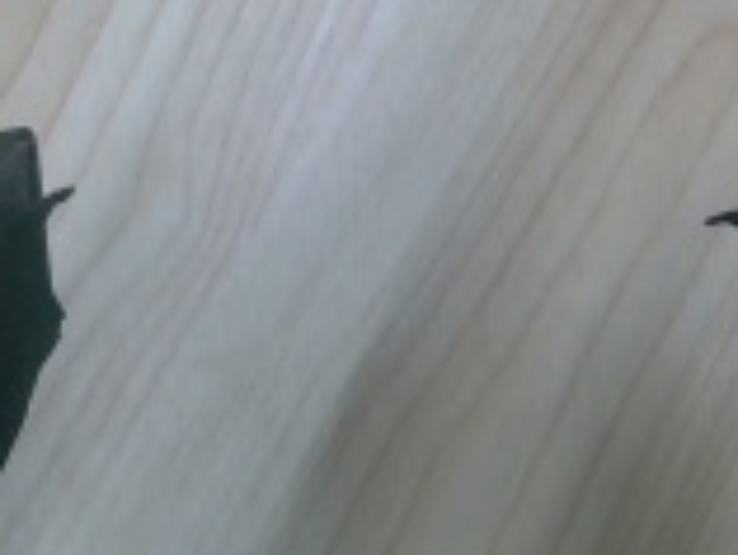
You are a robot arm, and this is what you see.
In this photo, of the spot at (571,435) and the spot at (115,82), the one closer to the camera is the spot at (571,435).
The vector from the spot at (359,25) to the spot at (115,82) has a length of 4.1 cm.
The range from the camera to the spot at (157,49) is 16.2 cm.
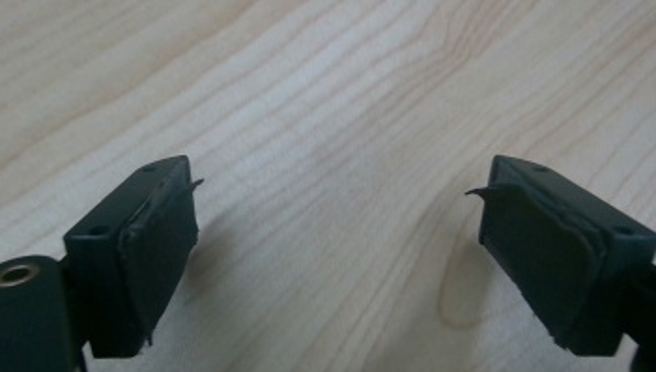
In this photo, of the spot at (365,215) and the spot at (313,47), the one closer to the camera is the spot at (365,215).
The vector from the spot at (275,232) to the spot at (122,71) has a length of 7.8 cm.
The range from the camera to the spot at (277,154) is 12.4 cm.
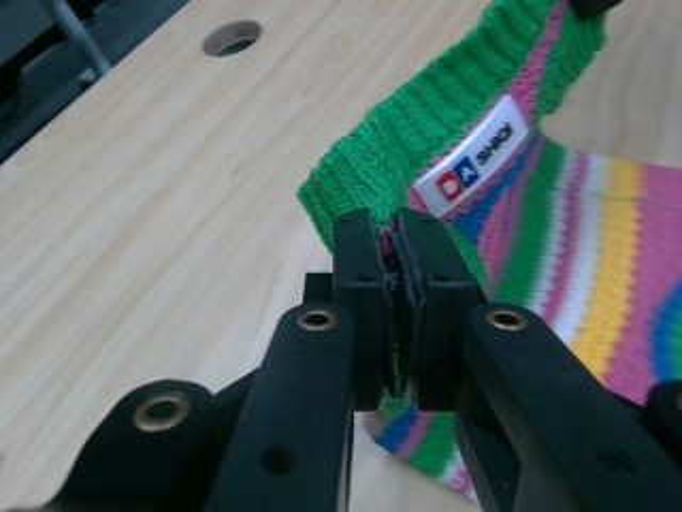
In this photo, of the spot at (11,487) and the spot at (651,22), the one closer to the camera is the spot at (11,487).
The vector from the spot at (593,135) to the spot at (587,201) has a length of 5.0 cm.
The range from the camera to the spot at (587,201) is 21.0 cm.
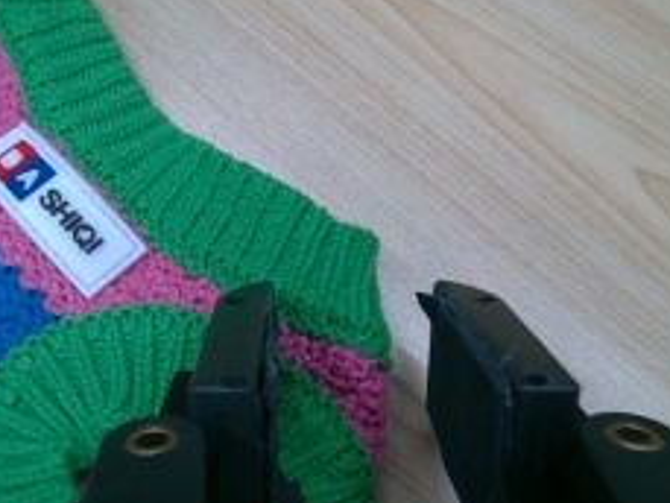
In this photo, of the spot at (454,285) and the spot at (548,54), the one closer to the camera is the spot at (454,285).
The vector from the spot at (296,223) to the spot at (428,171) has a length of 4.2 cm.
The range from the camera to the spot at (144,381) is 8.9 cm.
